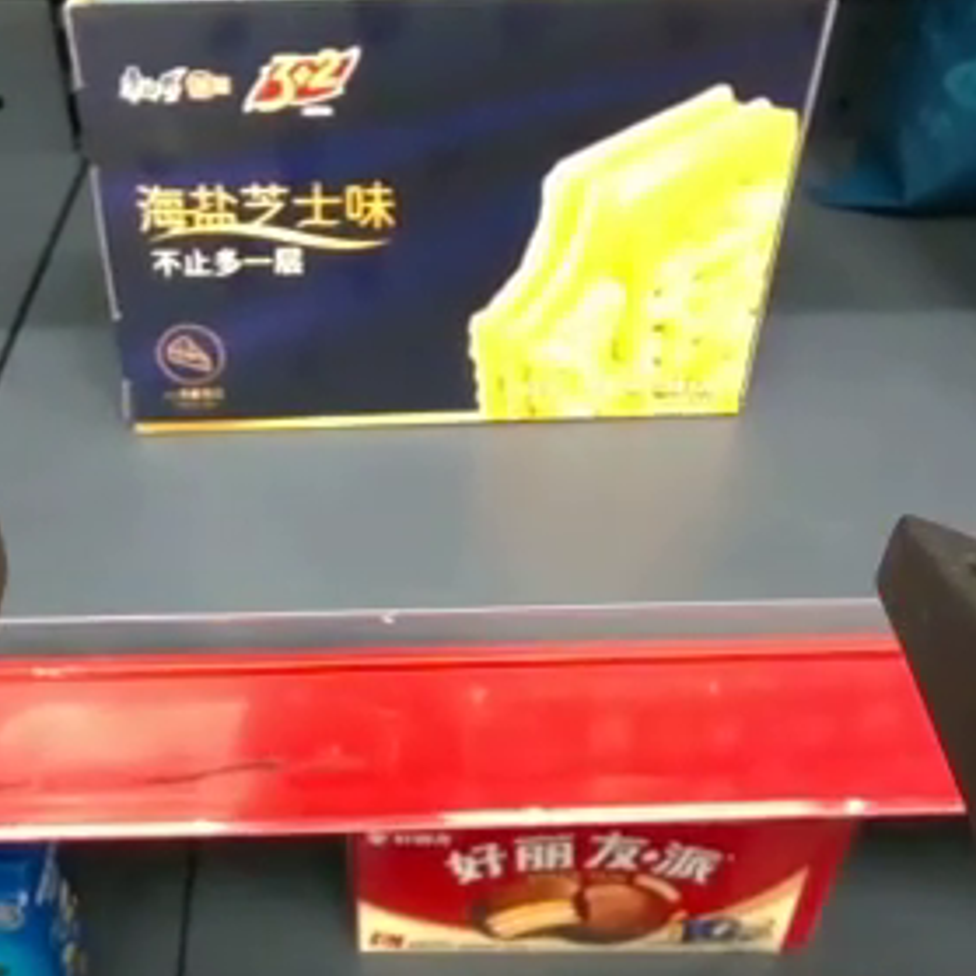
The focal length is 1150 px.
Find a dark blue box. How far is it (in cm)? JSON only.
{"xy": [446, 201], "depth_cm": 27.0}
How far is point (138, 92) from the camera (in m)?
0.253
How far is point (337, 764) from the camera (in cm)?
25.3
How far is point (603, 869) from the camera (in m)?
0.618
